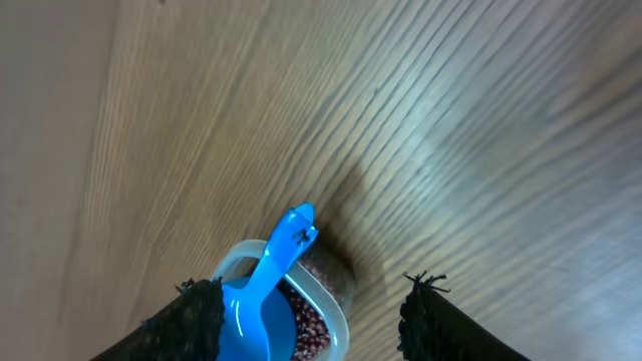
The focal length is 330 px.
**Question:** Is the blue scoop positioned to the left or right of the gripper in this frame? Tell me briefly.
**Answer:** Left, no doubt.

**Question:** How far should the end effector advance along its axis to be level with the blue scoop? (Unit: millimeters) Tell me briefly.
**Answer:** Approximately 91 mm.

